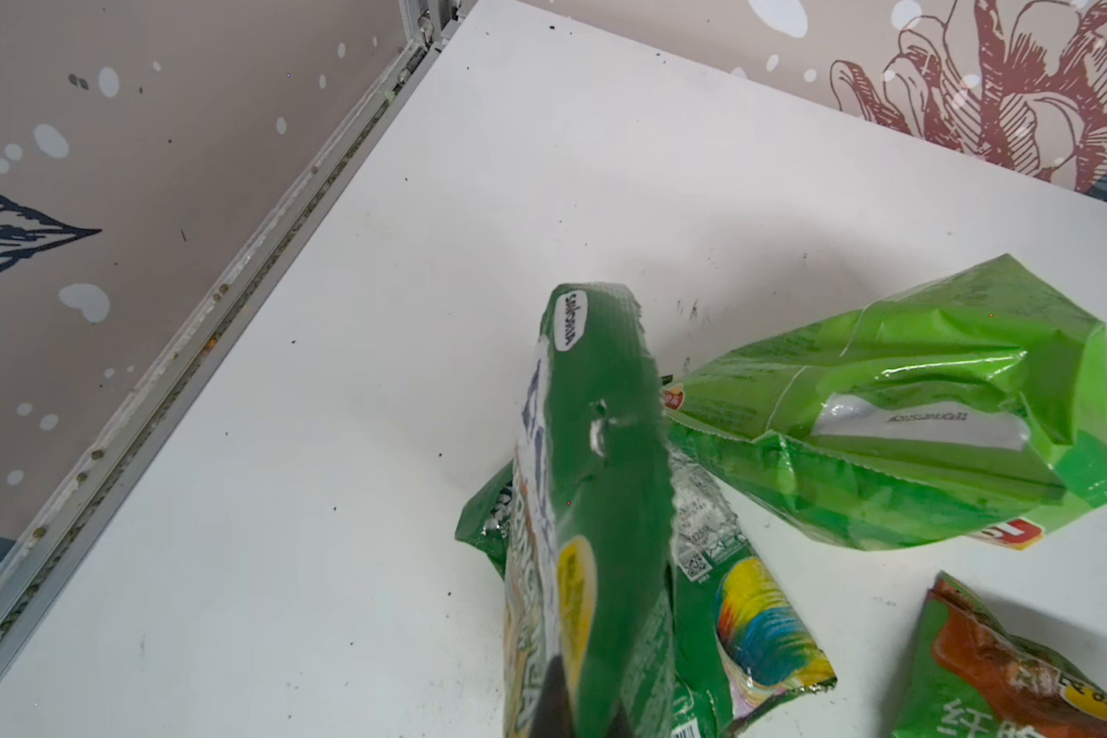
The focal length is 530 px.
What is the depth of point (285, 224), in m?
0.387
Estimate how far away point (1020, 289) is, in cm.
20.8
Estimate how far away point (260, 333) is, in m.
0.297
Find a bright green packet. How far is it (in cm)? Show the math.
Location: (920, 420)
Opposite edges: (862, 309), (943, 539)
Size in the image = sqrt((943 - 862)^2 + (539 - 309)^2) = 244 px
True size ≈ 8.9 cm
Depth = focal length * true size / size in the image = 530 * 8.9 / 244 = 19.3 cm
